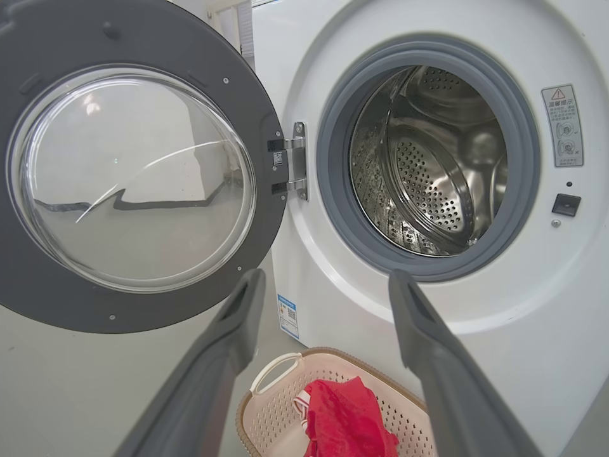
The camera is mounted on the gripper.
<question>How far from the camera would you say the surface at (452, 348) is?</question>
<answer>70 mm</answer>
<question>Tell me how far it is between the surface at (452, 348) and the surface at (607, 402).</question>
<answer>834 mm</answer>
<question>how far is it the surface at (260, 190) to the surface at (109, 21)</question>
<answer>278 mm</answer>
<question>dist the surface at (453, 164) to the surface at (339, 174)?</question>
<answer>339 mm</answer>
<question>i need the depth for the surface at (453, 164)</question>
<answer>740 mm</answer>
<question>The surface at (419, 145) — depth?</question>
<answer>791 mm</answer>
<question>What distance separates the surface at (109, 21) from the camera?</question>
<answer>375 mm</answer>
